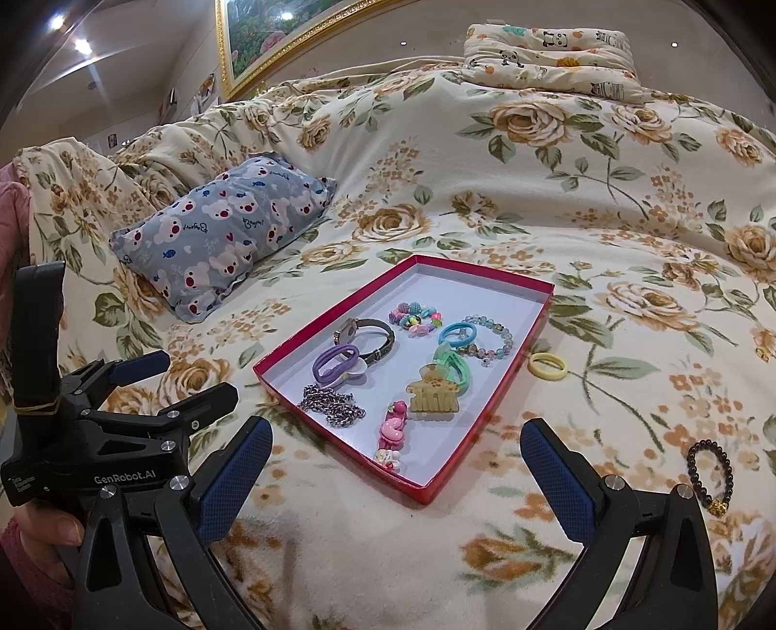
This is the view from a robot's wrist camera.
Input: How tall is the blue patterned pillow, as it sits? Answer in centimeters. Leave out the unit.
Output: 25.7
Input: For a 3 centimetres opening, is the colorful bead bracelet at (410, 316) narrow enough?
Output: no
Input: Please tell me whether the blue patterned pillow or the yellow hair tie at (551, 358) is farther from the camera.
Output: blue patterned pillow
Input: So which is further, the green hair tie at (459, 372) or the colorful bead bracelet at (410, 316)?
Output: colorful bead bracelet
